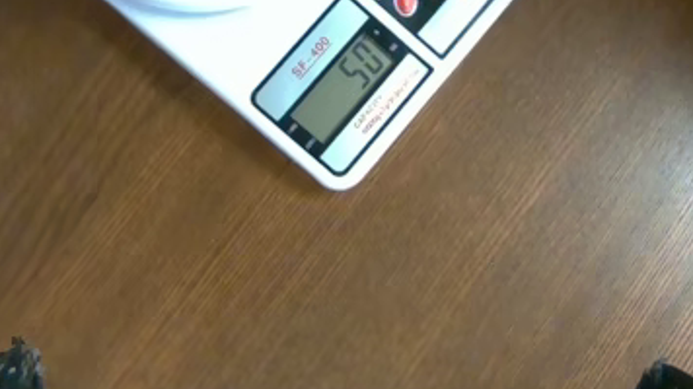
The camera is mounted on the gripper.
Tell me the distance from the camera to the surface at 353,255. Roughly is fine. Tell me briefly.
30 centimeters, roughly.
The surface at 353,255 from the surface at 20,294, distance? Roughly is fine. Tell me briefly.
About 16 centimeters, straight-line.
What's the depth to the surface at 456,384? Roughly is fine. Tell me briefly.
Depth: 30 centimeters.
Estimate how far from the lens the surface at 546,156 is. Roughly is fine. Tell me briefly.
31 centimeters from the camera.
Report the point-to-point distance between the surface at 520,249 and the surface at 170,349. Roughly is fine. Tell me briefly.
approx 17 centimeters
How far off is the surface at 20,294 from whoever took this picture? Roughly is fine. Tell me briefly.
29 centimeters, roughly.
